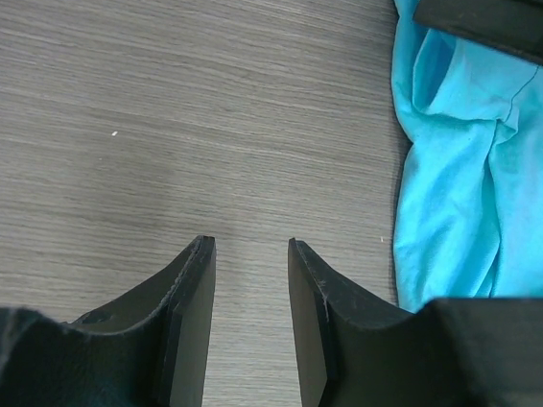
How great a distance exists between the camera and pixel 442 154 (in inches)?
11.37

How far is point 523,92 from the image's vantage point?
0.30 m

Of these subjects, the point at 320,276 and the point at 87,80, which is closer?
the point at 320,276

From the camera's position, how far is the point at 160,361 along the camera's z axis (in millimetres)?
66

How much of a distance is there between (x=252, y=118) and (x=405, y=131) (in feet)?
0.38

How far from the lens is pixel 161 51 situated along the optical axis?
24.7 centimetres

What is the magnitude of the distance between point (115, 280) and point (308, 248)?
16.1 cm

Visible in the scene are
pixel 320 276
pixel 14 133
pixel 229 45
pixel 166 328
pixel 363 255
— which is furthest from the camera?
pixel 363 255

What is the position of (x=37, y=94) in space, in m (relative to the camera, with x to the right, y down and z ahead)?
(-0.146, -0.068, 0.228)

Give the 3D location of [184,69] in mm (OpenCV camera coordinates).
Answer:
(-58, -90, 251)

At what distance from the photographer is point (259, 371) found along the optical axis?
260 millimetres

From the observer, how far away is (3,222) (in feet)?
0.73

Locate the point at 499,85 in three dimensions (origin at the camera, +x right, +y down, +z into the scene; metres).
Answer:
(0.176, -0.091, 0.294)

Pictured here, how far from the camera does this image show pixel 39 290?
0.740 ft

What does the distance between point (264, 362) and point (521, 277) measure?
0.21 meters

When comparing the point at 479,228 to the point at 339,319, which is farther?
the point at 479,228

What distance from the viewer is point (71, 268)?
23.1 cm

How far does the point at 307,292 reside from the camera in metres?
0.10

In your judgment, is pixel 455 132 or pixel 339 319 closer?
pixel 339 319

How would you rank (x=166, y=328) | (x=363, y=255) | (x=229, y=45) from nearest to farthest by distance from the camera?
(x=166, y=328)
(x=229, y=45)
(x=363, y=255)

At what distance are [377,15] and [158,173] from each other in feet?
0.67

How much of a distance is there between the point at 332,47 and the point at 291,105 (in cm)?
5.5
